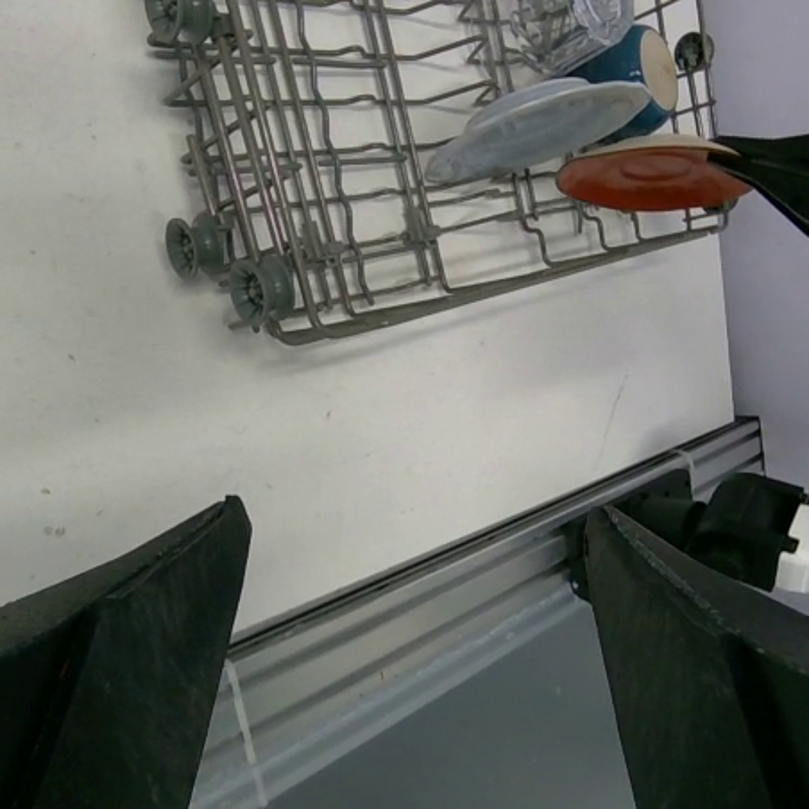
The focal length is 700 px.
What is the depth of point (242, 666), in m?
0.40
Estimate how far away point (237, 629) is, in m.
0.40
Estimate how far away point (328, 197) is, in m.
0.43
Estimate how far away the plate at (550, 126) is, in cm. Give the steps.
True size ≈ 14.0 cm
Edge pixels: (427, 168), (647, 92)
Size in pixels = √((647 - 427)² + (168 - 92)²) = 233 px
Distance from the camera = focal length · true size / size in pixels = 700 · 14.0 / 233 = 42.1 cm
